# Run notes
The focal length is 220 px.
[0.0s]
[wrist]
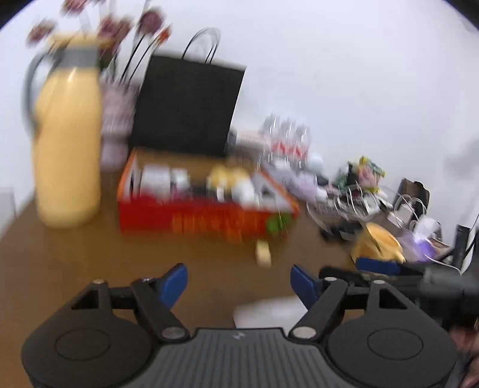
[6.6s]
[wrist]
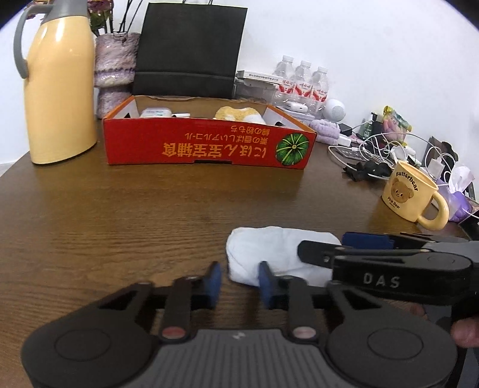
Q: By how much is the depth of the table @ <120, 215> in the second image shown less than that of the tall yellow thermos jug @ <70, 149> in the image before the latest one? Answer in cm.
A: 5.2 centimeters
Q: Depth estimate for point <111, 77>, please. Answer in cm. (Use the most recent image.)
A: 38.8 centimeters
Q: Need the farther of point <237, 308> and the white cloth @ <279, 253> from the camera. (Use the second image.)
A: the white cloth @ <279, 253>
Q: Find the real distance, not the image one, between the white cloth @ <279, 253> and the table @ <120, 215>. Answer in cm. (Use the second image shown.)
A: 15.6 centimeters
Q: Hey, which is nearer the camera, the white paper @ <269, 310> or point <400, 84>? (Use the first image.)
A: the white paper @ <269, 310>
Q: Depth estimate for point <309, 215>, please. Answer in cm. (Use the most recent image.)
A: 25.7 centimeters
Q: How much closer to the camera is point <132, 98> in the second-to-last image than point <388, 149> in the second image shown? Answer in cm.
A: 20.5 centimeters
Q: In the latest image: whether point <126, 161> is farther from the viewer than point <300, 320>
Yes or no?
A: yes
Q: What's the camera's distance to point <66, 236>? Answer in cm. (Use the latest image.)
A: 16.2 centimeters
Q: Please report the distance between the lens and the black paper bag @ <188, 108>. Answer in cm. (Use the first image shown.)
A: 49.8 centimeters
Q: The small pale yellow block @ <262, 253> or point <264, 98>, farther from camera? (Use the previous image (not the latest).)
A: point <264, 98>
